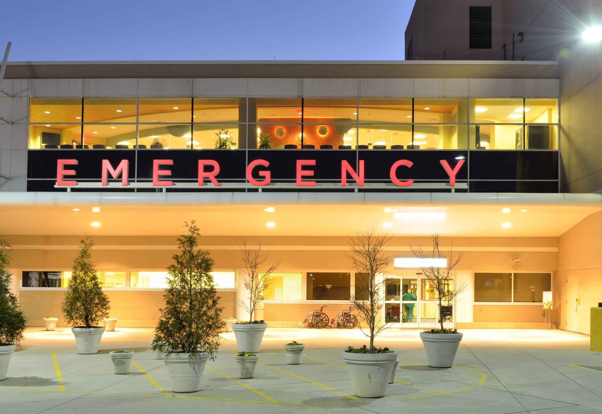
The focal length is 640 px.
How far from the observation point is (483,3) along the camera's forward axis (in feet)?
131

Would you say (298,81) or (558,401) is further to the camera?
(298,81)

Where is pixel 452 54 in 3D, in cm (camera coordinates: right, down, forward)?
(969, -968, 4076)

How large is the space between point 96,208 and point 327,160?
33.9 ft

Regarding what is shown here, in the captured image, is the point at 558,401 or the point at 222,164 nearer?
the point at 558,401

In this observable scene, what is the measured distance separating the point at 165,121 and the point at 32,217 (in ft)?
23.8

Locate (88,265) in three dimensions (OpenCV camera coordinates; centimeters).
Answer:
(-684, 189, 2074)

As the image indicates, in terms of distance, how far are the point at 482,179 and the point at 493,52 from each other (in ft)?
45.2

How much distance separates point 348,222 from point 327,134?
4.53 metres

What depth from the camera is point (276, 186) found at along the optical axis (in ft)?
86.2

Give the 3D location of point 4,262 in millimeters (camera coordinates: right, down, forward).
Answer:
(-7567, 1403, 16411)

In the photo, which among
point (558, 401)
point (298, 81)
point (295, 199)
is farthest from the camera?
point (298, 81)

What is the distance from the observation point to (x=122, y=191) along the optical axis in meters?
29.0

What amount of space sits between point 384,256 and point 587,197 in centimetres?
944

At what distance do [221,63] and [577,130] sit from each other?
52.0 ft

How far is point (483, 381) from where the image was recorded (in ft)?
48.9

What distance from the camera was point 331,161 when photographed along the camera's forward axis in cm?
2937

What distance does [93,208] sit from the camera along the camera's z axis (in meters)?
26.4

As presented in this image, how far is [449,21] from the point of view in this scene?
4072 cm

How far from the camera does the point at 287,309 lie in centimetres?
3074

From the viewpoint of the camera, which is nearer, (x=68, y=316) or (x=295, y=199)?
(x=68, y=316)

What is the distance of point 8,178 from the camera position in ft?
96.9

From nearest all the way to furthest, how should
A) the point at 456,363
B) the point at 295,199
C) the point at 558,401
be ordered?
1. the point at 558,401
2. the point at 456,363
3. the point at 295,199
